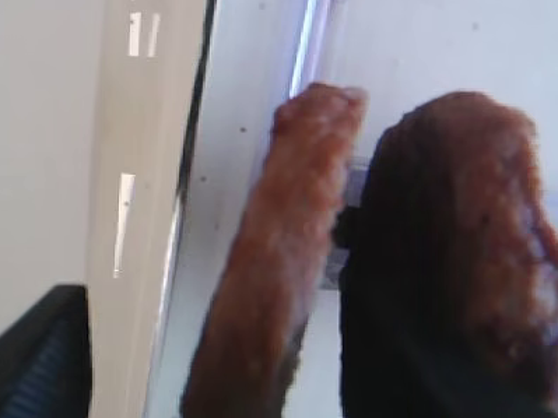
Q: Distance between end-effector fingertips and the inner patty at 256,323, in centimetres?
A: 2.7
